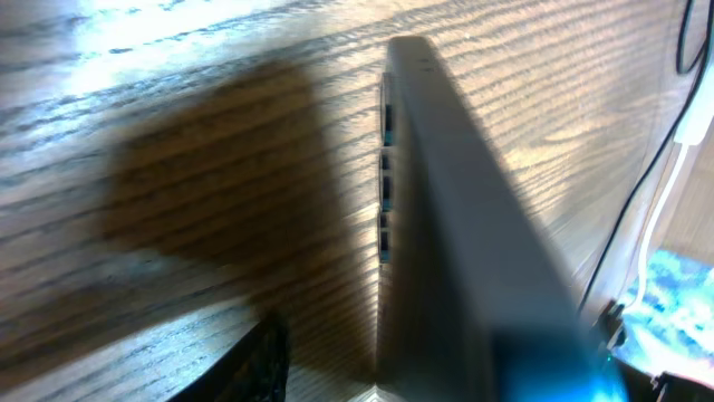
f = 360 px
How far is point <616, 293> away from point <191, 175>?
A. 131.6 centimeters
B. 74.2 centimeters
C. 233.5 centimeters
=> B.
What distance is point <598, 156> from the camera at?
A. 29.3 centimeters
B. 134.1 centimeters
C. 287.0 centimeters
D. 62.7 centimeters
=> A.
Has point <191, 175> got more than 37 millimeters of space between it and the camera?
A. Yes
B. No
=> A.
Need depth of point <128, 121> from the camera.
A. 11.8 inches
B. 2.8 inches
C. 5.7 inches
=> B.
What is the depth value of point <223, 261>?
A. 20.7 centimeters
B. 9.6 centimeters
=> B.
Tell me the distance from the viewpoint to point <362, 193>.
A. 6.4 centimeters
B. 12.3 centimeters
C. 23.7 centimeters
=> B.
